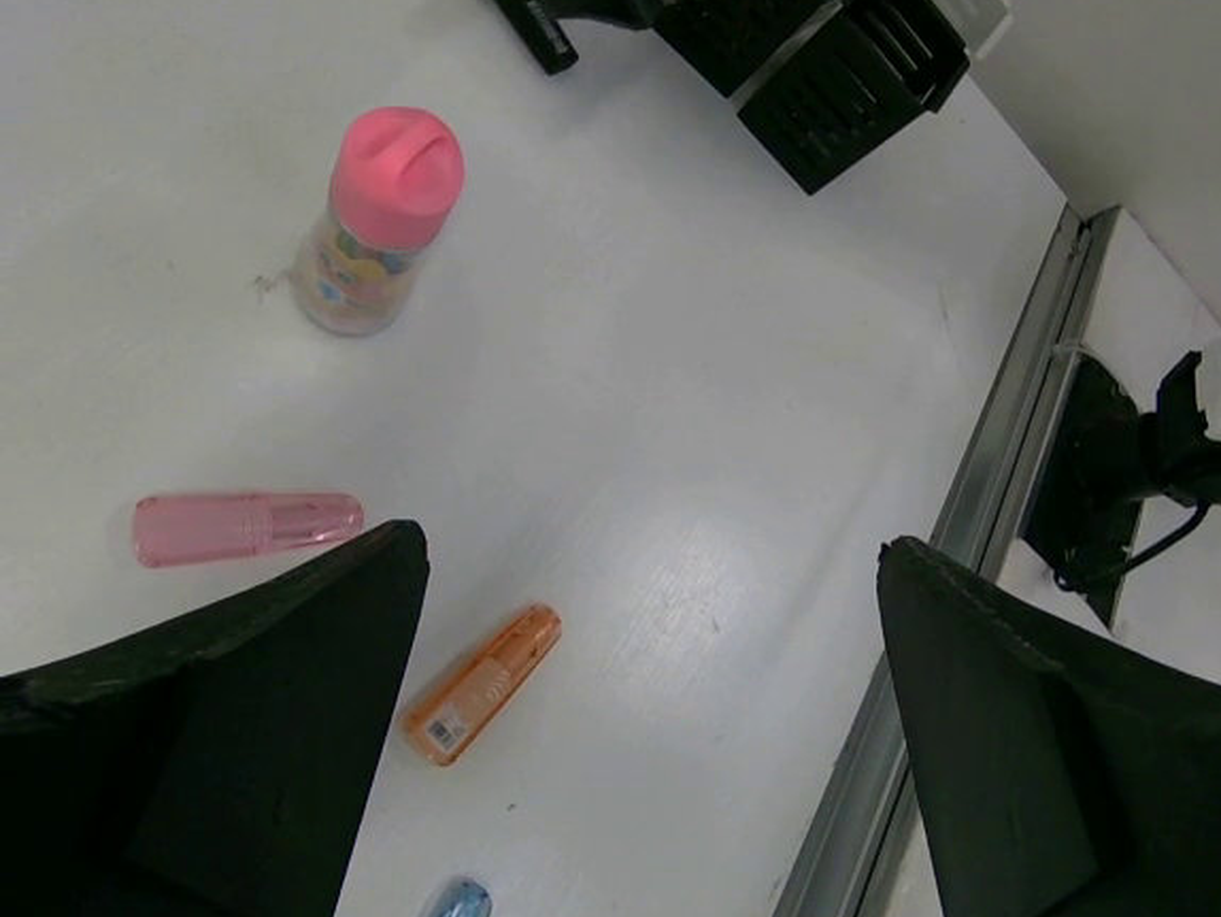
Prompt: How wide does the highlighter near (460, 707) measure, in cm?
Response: Maybe 2.4 cm.

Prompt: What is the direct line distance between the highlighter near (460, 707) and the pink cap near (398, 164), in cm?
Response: roughly 22.3 cm

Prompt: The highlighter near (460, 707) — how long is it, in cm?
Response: Best guess, 8.5 cm.

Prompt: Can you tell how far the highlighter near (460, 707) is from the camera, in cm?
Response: 36.2 cm, roughly.

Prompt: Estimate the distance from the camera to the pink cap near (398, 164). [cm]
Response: Maybe 27.8 cm.

